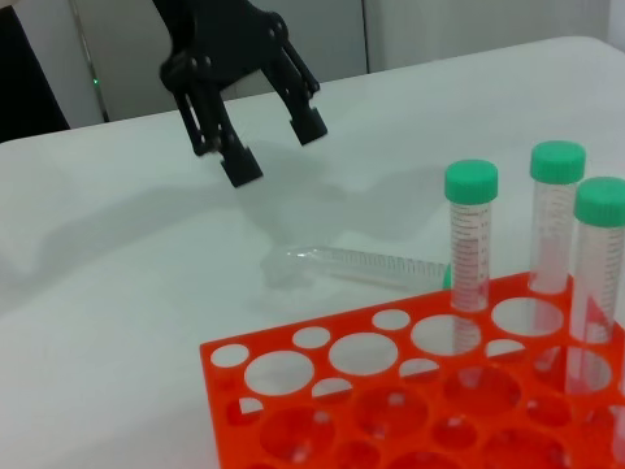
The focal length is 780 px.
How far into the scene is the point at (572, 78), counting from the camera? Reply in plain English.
The distance from the camera to the point at (572, 78) is 74.9 cm.
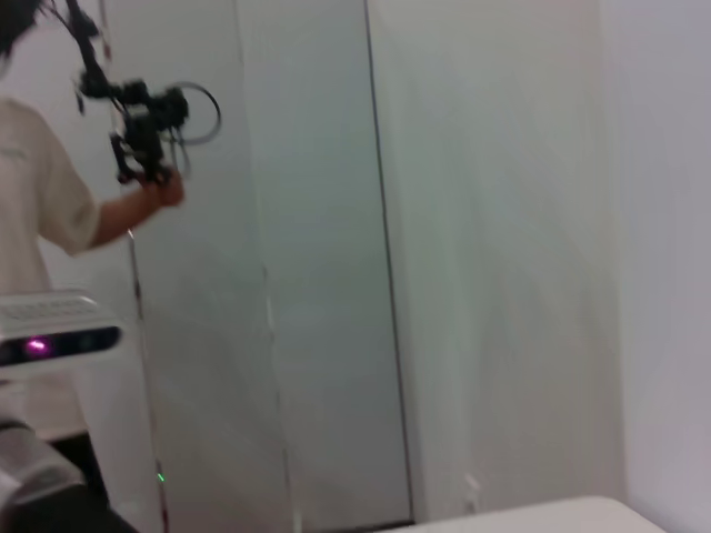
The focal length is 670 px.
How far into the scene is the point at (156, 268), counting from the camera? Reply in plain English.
The distance from the camera to the point at (156, 268) is 184.1 cm.
